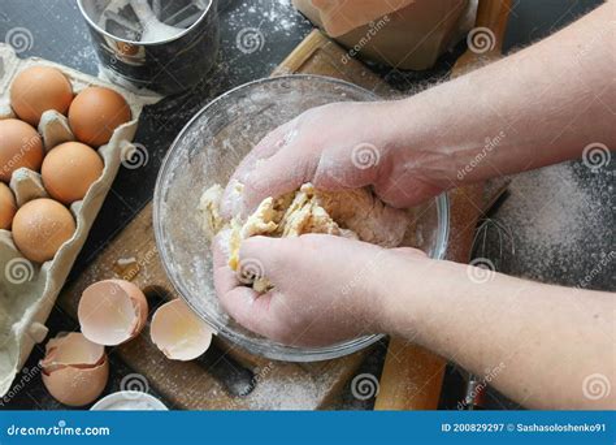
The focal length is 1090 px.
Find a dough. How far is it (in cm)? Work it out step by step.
Position in the image: (306, 220)
Edge pixels: (204, 223), (407, 215)
Span in the image = sqrt((407 - 204)^2 + (223 - 215)^2) = 203 px
Actual span ≈ 13.9 cm
Distance = focal length * actual span / span in the image = 1090 * 13.9 / 203 = 74.6 cm
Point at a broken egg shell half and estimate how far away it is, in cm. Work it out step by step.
Position in the image: (74, 370)
Edge pixels: (64, 336), (86, 404)
Span in the image = sqrt((86 - 64)^2 + (404 - 336)^2) = 71 px
Actual span ≈ 5.2 cm
Distance = focal length * actual span / span in the image = 1090 * 5.2 / 71 = 79.8 cm
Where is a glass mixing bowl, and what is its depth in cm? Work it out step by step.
Position in the image: (216, 167)
Edge pixels: (242, 346), (257, 81)
Span in the image = sqrt((257 - 242)^2 + (346 - 81)^2) = 265 px
Actual span ≈ 19.7 cm
Distance = focal length * actual span / span in the image = 1090 * 19.7 / 265 = 81.0 cm
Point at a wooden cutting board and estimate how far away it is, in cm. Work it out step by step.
Position in the image: (222, 358)
Edge pixels: (187, 405), (320, 34)
Span in the image = sqrt((320 - 187)^2 + (405 - 34)^2) = 394 px
Actual span ≈ 29.3 cm
Distance = focal length * actual span / span in the image = 1090 * 29.3 / 394 = 81.1 cm
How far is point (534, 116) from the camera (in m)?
0.691
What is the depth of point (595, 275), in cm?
85.1
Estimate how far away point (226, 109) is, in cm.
81.8
